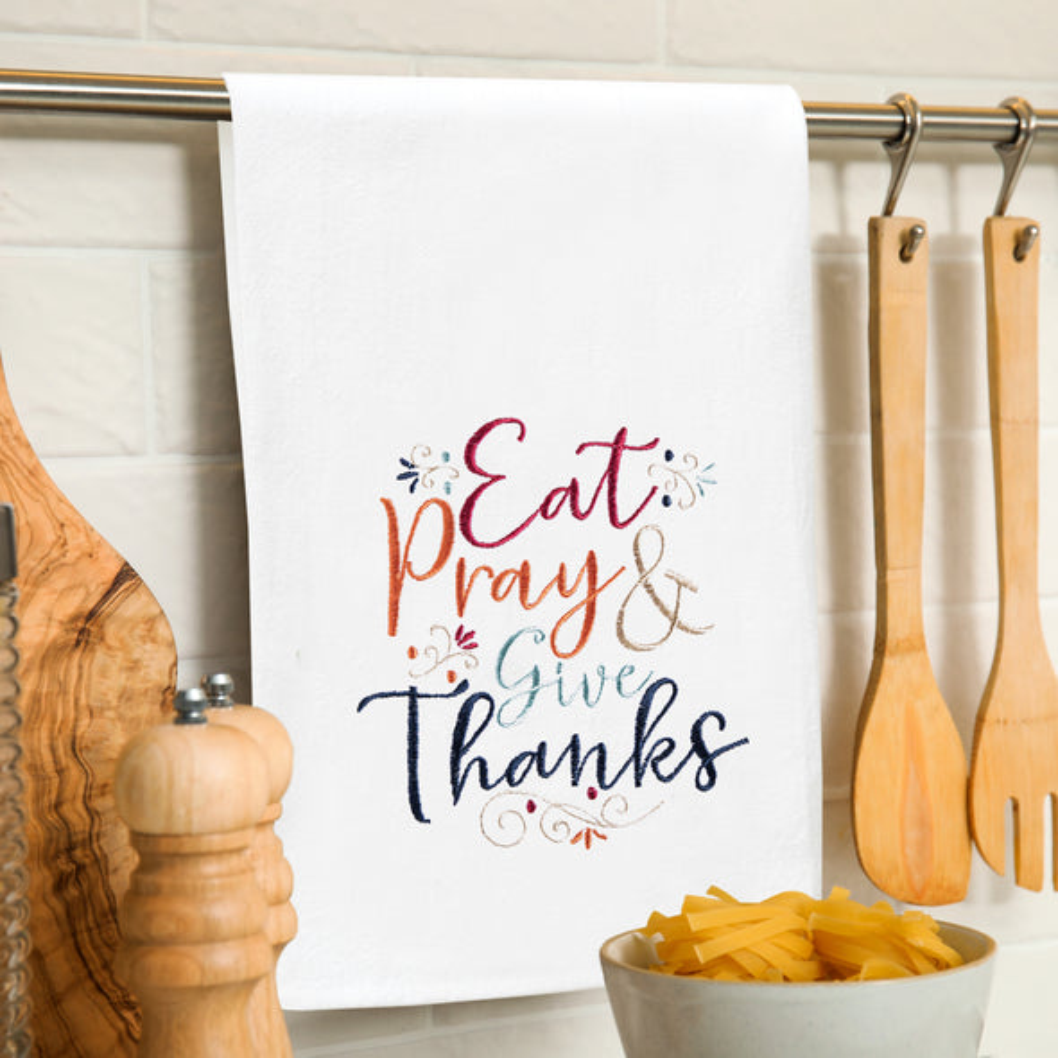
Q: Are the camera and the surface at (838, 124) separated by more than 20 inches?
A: yep
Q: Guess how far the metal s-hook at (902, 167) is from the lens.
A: 38.4 inches
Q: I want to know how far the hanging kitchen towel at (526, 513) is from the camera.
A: 36.7 inches
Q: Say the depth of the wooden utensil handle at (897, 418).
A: 38.3 inches
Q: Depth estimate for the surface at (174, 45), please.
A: 36.2 inches
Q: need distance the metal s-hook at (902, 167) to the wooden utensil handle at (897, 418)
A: 4.4 inches
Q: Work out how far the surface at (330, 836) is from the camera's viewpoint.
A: 35.8 inches
